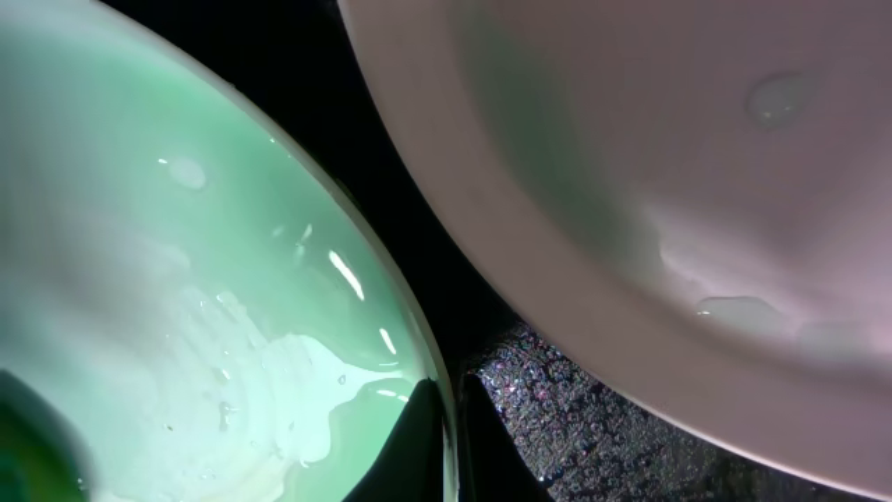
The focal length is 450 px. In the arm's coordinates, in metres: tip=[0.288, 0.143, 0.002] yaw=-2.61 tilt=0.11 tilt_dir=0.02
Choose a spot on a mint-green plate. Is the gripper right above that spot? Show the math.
Mint-green plate: at (218, 336)
Spot straight below the gripper: (445, 386)
Gap right in the image ≈ -0.055 m
Gap up in the image ≈ 0.008 m
Image right, in the arm's axes = (cos(yaw), sin(yaw)) = (cos(-2.61), sin(-2.61)) = (-0.862, -0.507)
Image up, in the arm's axes = (-sin(yaw), cos(yaw)) = (0.507, -0.862)
Move = gap right * image right + gap up * image up = -0.055 * (-0.862, -0.507) + 0.008 * (0.507, -0.862) = (0.051, 0.021) m
Target = tip + move = (0.288, 0.143) + (0.051, 0.021) = (0.339, 0.164) m
Length of the move = sqrt(0.051^2 + 0.021^2) = 0.055 m
Lined up (within 0.02 m)? 0.055 >= 0.02, so no
